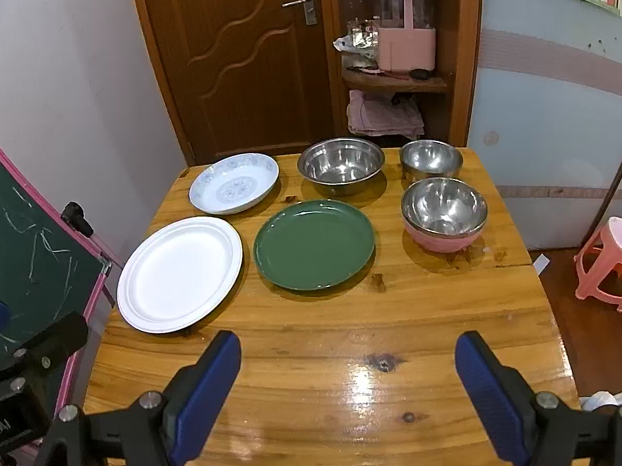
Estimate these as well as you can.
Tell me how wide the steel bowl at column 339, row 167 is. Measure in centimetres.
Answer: Around 14.8 cm
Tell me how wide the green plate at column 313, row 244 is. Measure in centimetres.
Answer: Around 17.7 cm
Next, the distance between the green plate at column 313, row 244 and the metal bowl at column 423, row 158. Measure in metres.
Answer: Around 0.257 m
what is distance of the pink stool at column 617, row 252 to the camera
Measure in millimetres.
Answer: Around 878 mm
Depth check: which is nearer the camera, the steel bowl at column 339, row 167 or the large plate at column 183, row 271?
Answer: The large plate
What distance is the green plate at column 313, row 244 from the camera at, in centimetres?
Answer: Around 47.1 cm
